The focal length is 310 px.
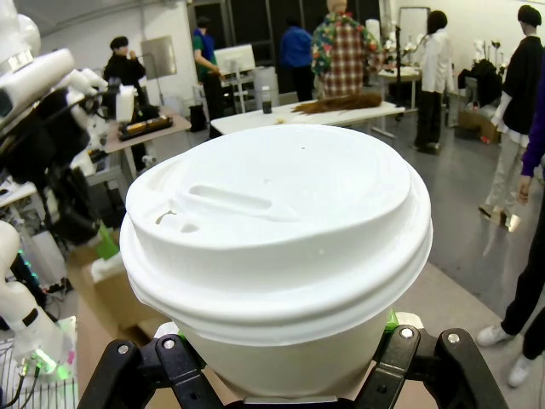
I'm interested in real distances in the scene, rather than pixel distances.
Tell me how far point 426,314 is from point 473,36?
467.5 cm

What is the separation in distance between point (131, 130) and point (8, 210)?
3.636 feet

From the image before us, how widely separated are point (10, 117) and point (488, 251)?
248.6 centimetres

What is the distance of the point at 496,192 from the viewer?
2.05 meters

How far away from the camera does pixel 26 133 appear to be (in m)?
0.20

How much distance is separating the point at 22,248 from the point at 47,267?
0.27m

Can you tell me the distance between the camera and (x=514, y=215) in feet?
7.06

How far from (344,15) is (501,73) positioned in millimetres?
3139

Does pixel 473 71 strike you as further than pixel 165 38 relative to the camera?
No

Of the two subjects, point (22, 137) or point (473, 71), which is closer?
point (22, 137)

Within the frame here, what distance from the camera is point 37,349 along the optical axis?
586 millimetres

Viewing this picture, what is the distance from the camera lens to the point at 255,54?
19.682 feet

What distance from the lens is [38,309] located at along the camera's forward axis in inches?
24.53

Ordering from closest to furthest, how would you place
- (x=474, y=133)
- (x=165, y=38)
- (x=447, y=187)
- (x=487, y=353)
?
(x=487, y=353)
(x=447, y=187)
(x=474, y=133)
(x=165, y=38)

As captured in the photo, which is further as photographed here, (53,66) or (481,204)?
(481,204)

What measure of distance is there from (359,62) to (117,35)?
5.03 metres

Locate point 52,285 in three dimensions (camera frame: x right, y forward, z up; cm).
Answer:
(-183.0, 207.8, -61.9)

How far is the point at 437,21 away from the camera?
2565mm

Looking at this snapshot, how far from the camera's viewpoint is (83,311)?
2.117 feet

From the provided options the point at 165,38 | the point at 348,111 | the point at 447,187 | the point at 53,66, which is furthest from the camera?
the point at 165,38

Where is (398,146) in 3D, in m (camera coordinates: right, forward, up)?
(1.606, 3.665, 0.816)

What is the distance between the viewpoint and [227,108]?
15.352 ft

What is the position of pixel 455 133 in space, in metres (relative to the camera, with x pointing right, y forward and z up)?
(2.697, 3.936, 1.150)
